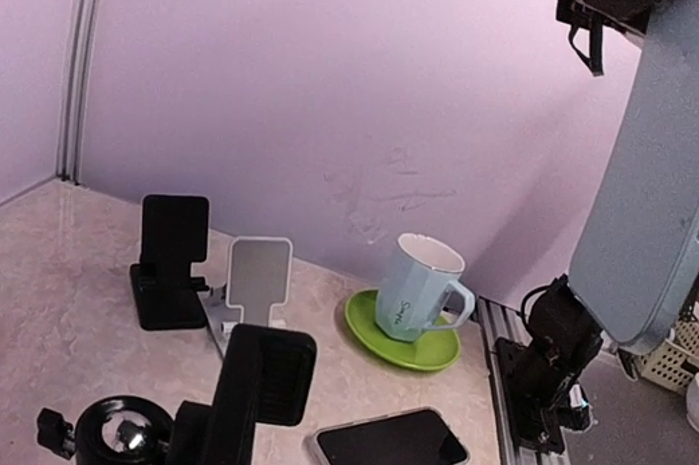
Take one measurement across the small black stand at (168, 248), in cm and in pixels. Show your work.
True size ≈ 13.4 cm
Edges: (167, 329), (170, 196)
Size in pixels = √((170 − 167)² + (329 − 196)²) = 133 px
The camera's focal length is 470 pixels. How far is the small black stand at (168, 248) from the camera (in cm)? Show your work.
Depth = focal length × true size ÷ size in pixels = 470 × 13.4 ÷ 133 = 47.4 cm
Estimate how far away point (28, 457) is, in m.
0.311
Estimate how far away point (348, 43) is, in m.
0.579
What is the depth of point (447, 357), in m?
0.541
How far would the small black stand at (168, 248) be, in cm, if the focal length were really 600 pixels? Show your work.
Depth = focal length × true size ÷ size in pixels = 600 × 13.4 ÷ 133 = 60.5 cm
